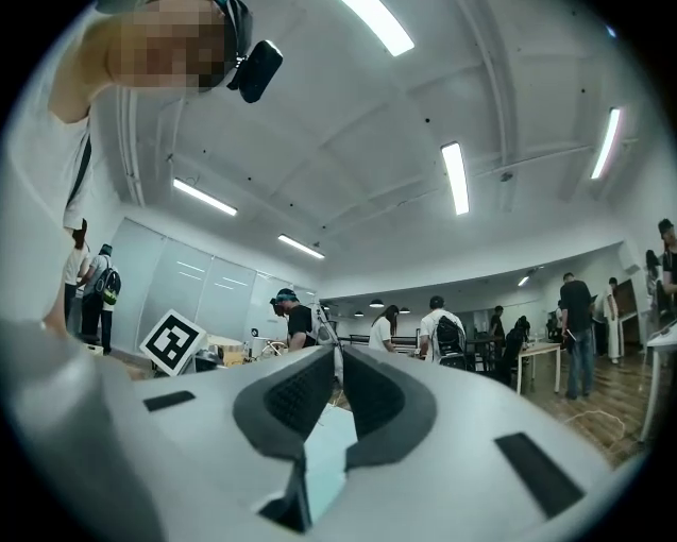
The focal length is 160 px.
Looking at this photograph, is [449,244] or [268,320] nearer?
[449,244]

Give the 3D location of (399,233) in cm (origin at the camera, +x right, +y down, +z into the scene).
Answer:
(150.7, -93.7, 379.3)

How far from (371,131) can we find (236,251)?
3657 mm

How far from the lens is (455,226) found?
114.06 inches

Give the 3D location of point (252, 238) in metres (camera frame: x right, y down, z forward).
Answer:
(-2.218, -0.832, 3.805)

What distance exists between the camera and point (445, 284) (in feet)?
9.285

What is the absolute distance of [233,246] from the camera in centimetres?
341.2

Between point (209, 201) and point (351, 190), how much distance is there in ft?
8.358

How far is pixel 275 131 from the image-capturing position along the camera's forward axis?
185.7 centimetres

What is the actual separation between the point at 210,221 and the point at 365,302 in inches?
209.10

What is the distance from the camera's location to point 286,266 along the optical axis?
4.421 m

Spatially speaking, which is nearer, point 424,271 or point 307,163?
point 307,163

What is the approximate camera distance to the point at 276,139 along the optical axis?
78.39 inches

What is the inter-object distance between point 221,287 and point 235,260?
0.703 m

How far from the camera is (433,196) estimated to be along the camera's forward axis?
261.3 cm

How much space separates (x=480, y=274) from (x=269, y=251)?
481.8cm

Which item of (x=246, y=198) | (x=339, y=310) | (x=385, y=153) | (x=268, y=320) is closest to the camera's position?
(x=385, y=153)

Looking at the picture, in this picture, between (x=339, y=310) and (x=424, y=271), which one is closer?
(x=424, y=271)

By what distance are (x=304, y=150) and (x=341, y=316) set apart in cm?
572.0

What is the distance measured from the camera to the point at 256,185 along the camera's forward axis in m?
2.825

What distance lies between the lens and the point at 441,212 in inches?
115.01

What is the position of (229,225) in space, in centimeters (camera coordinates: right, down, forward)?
(-265.4, -108.9, 337.5)

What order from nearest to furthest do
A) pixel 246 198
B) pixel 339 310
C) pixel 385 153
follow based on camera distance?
pixel 385 153
pixel 246 198
pixel 339 310
